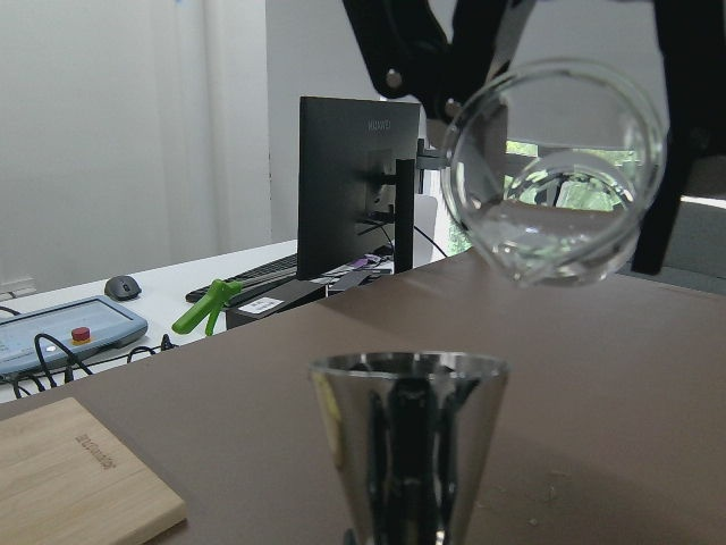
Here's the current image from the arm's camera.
- What's the distance between the surface at (511, 478) and the jigger at (410, 444) (meters)? A rough figure will do. Reply in plain English.
- In the real scene, the surface at (511, 478) and the jigger at (410, 444) are separated by 0.4 m, point to point.
- Estimate the camera's range to the surface at (182, 63). Measure in meters. A rough figure will do. Reply in plain English.
- The z-distance from the camera to the surface at (182, 63) is 2.4 m.
- Between the surface at (158, 61) and the jigger at (410, 444), which is nearer the lens? Reply in plain English.
- Measured from the camera, the closer of the jigger at (410, 444) and the surface at (158, 61) is the jigger at (410, 444).
- distance from camera to the surface at (106, 203) (meters)? A rough figure will do. Reply in plain English.
- The depth of the surface at (106, 203) is 2.5 m.
- Which one is closer to the lens, the surface at (431, 313) or the surface at (511, 478), in this image? Reply in plain English.
- Comparing the surface at (431, 313) with the surface at (511, 478), the nearer to the camera is the surface at (511, 478).
- Quick one: the surface at (165, 94) or the surface at (632, 145), which is farther out from the camera? Reply in plain English.
- Measured from the camera, the farther of the surface at (632, 145) and the surface at (165, 94) is the surface at (165, 94).
